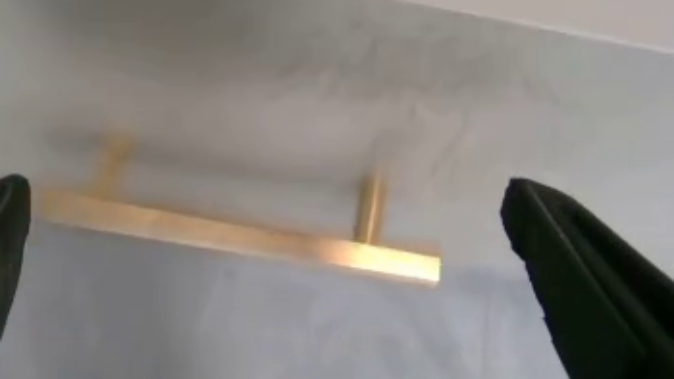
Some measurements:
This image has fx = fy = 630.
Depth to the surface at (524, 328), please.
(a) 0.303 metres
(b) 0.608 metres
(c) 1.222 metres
a
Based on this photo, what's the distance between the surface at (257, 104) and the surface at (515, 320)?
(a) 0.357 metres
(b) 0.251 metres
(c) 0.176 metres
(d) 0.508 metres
c
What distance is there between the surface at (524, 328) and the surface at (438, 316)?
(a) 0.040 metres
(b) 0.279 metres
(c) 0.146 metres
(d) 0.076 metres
a
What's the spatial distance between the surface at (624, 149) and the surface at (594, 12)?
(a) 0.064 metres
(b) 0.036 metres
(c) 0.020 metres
a
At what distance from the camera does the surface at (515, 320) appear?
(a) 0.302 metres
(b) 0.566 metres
a
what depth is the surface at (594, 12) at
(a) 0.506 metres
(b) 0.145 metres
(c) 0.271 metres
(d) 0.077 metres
b
